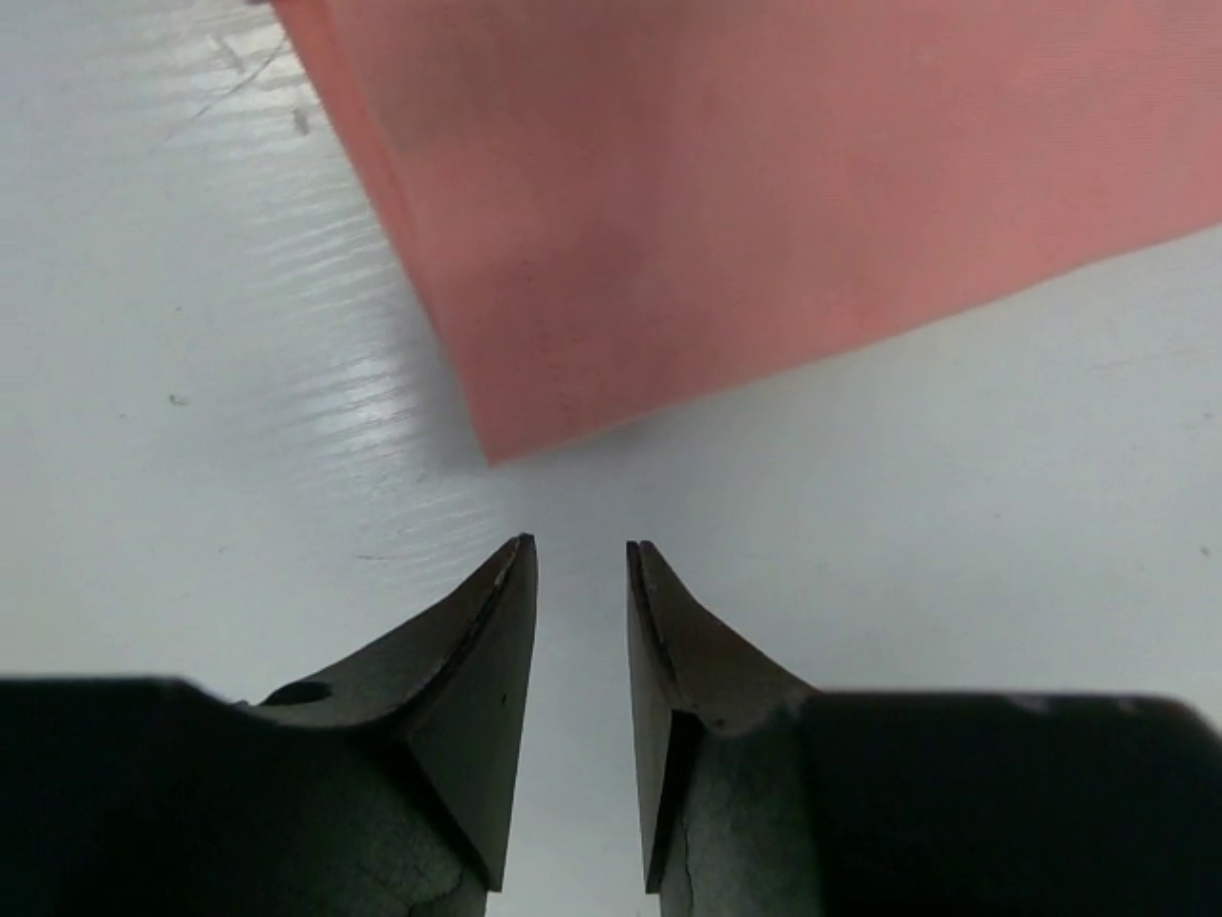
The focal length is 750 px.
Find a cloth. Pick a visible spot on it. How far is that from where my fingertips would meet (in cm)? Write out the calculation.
Where the fingertips would meet: at (578, 552), depth ≈ 14.9 cm
Cloth: at (646, 205), depth ≈ 15.8 cm
Ahead = object depth - fingertip depth = 15.8 - 14.9 = 0.9 cm
Right of the fingertips ≈ 1.4 cm
Down from the fingertips ≈ -7.2 cm
Total distance = √(ahead² + right² + down²) = √(0.9² + 1.4² + (-7.2)²) = 7.4 cm
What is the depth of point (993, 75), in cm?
15.5
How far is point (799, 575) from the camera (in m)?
0.210
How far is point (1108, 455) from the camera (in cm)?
20.9
